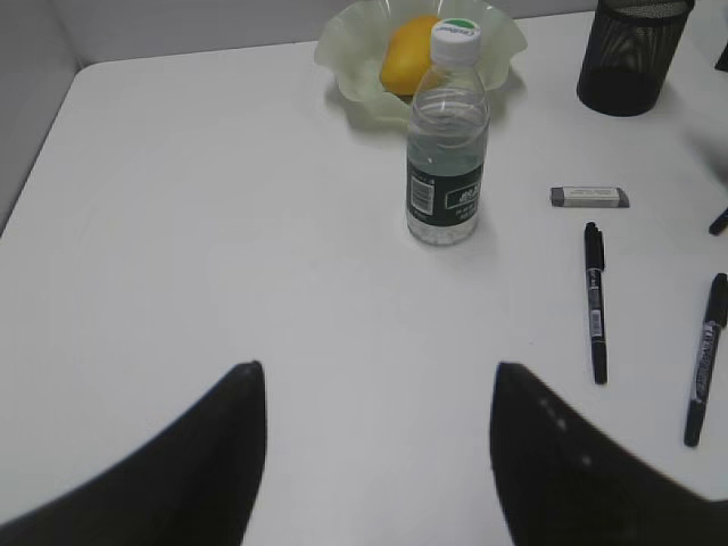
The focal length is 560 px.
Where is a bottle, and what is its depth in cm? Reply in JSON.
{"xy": [451, 110], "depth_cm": 36.6}
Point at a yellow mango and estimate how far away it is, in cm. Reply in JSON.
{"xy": [405, 65], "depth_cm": 55.4}
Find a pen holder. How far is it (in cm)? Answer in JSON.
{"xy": [635, 34], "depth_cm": 49.0}
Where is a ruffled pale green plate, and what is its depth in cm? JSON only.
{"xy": [355, 39], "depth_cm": 61.6}
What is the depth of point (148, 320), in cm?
42.5
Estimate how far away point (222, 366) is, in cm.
39.5
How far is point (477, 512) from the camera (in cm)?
32.2
